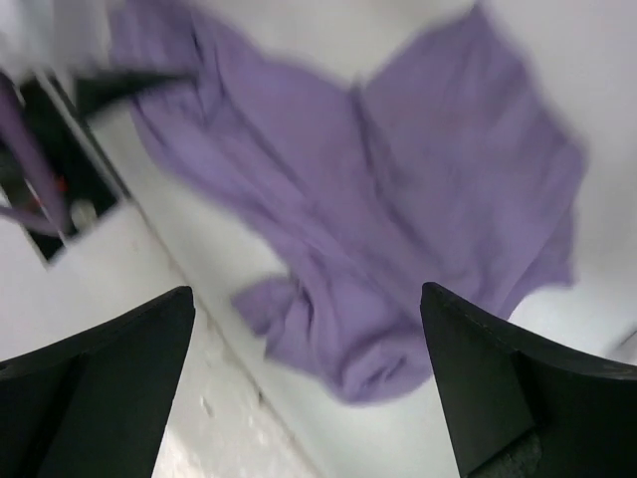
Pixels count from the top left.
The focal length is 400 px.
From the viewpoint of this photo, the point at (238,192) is 405 millimeters away.
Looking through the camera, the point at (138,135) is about 416 millimeters away.
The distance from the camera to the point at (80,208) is 443 millimeters.
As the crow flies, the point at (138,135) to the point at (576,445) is 449 millimeters.
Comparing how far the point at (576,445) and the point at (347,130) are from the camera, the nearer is the point at (576,445).
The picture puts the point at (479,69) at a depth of 402 millimeters.
